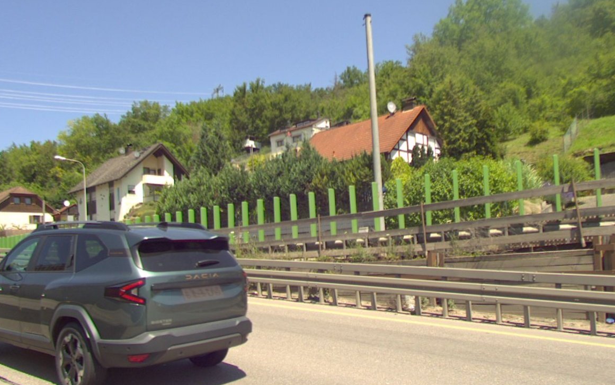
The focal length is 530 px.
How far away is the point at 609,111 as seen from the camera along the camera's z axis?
162 feet

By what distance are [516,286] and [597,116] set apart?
47630 mm

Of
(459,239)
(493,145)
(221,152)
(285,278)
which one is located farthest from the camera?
(221,152)

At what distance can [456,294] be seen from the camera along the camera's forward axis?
949cm

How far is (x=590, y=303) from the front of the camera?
26.4ft

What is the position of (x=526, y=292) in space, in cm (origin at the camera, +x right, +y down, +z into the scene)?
(359, 159, 867)

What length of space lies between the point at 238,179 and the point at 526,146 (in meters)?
30.9

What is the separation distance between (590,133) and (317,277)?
4691 cm

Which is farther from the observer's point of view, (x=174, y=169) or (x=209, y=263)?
(x=174, y=169)

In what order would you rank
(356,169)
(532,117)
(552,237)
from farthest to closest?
(532,117), (356,169), (552,237)

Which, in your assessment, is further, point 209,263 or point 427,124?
point 427,124

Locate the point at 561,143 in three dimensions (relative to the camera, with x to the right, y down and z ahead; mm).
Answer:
(21129, -3866, 45017)

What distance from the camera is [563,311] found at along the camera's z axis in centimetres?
857

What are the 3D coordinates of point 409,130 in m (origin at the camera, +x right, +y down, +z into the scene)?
(7.27, -4.27, 38.32)

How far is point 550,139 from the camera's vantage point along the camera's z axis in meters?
46.7

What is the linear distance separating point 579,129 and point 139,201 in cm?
4847

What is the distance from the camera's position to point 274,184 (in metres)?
24.6

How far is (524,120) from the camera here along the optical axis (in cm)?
5445

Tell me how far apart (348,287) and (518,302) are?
18.7ft

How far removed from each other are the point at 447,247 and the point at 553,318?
2396 mm

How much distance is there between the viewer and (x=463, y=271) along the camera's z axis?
9.61 meters

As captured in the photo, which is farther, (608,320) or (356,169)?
(356,169)

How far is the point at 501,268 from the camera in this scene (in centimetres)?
996
